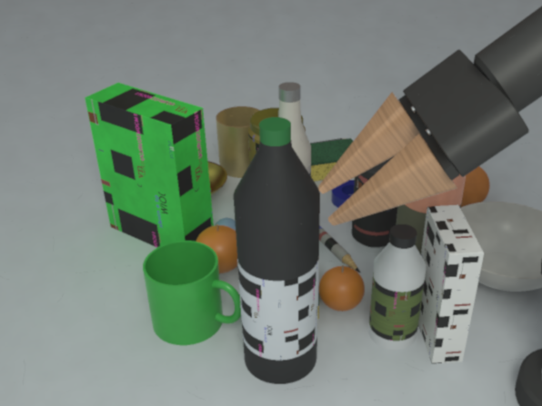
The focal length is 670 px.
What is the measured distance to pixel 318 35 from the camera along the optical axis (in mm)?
1762

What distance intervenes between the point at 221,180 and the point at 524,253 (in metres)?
0.495

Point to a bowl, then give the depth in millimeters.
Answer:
(511,243), 963 millimeters

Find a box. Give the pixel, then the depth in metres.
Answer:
(448,282), 0.715 metres

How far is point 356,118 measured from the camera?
134.5cm

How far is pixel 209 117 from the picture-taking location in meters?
1.362

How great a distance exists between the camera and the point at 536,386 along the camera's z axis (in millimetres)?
705

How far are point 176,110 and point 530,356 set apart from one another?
0.531 metres

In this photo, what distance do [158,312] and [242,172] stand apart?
404mm

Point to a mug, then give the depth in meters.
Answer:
(234,139), 1.119 meters

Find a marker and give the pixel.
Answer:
[336,249]

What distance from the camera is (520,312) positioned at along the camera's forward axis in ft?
2.799

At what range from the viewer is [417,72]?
1.542 m

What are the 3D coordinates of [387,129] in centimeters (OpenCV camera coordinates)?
(7.8, -4.9, 44.3)

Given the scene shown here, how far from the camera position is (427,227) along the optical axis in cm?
77.3

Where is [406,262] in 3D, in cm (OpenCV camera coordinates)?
(15.3, 6.8, 74.4)

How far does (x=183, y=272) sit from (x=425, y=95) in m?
0.513

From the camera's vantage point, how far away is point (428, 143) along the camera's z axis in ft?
1.347
